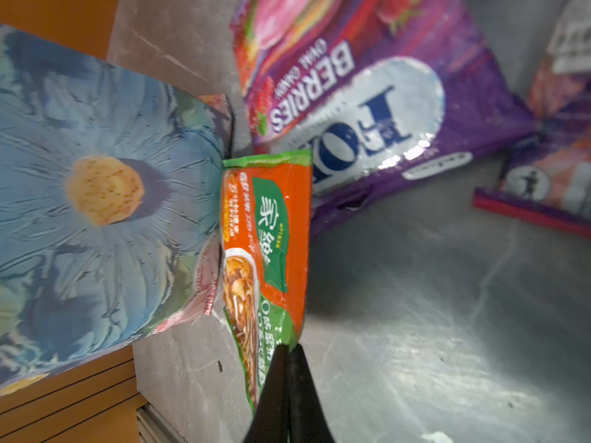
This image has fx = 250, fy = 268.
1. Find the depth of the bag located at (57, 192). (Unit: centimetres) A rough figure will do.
12
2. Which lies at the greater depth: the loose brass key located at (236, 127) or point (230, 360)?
No loose brass key in view
